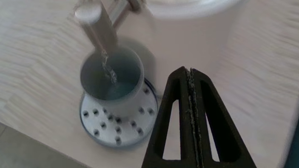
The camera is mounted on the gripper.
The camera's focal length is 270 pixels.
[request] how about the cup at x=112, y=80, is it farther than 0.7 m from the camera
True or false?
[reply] False.
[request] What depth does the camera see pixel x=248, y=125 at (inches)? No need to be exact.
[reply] 18 in.
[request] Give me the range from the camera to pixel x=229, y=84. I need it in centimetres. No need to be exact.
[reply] 49 cm.
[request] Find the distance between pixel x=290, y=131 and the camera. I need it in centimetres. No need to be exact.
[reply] 45 cm.
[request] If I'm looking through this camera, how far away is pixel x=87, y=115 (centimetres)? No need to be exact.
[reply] 43 cm.
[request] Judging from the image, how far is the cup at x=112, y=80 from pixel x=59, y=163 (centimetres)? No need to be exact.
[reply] 98 cm.
